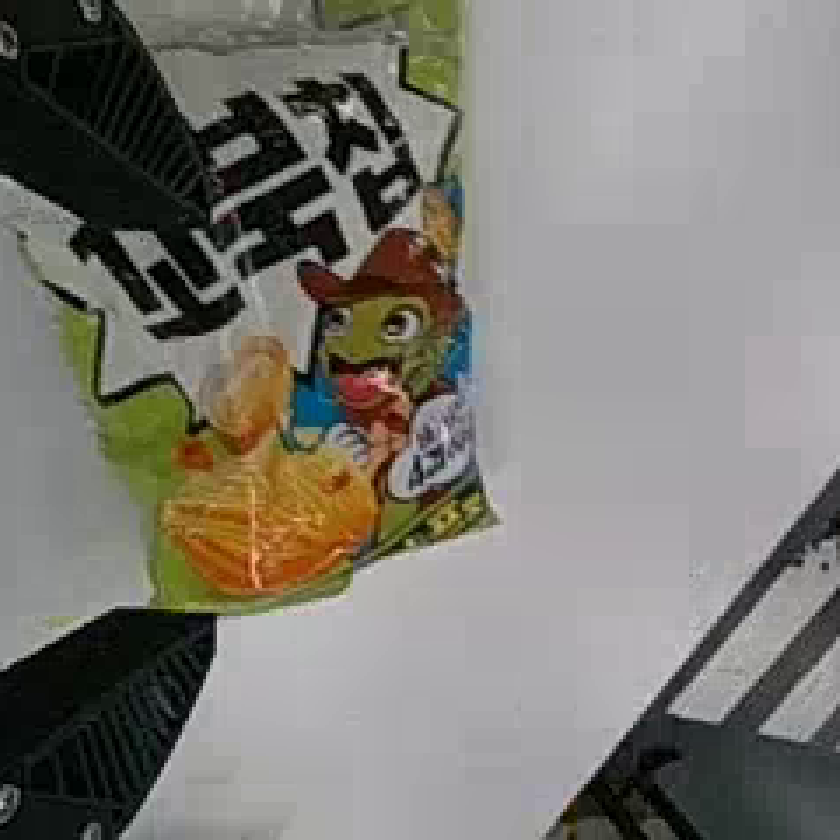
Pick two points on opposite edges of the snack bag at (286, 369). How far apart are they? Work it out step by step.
Real span ≈ 20.5 cm
Edge pixels: (227, 54), (329, 594)
Span in the image = √((329 − 227)² + (594 − 54)²) = 550 px
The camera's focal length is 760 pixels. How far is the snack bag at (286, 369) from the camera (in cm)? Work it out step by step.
Depth = focal length × real span / span in the image = 760 × 20.5 / 550 = 28.3 cm
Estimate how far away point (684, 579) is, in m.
0.561
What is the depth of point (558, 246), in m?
0.356
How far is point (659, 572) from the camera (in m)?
0.539
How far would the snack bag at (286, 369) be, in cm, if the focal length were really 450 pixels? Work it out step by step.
Depth = focal length × real span / span in the image = 450 × 20.5 / 550 = 16.8 cm
